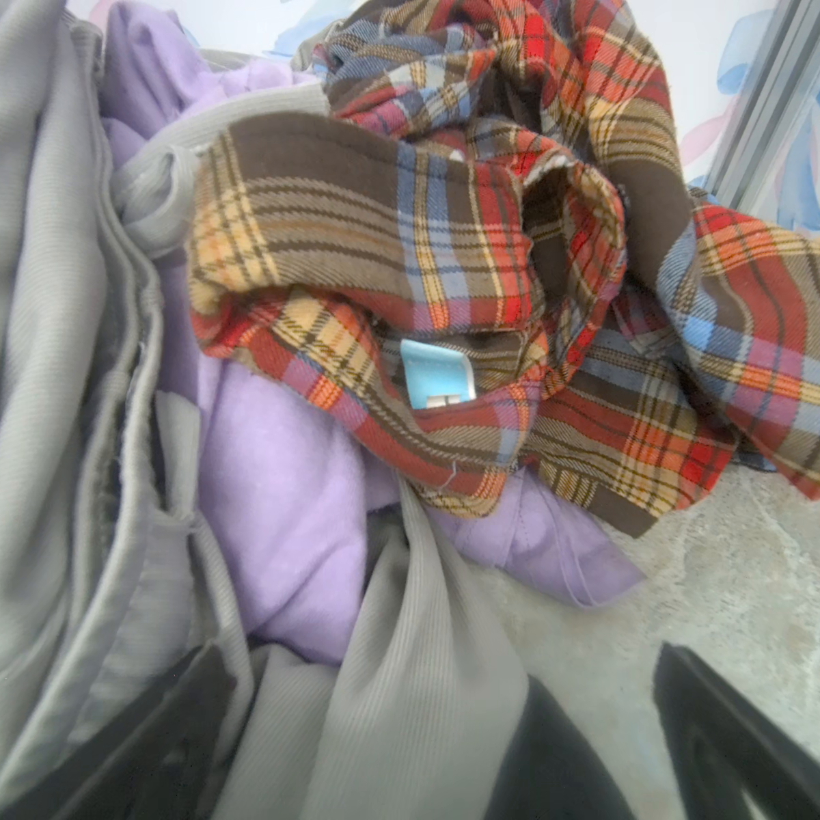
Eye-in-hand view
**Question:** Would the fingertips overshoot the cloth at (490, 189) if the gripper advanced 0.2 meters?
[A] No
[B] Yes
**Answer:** B

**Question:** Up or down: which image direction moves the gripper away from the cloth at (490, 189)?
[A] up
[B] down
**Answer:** B

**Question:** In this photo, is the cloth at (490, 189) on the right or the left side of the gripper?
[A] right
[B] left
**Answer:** A

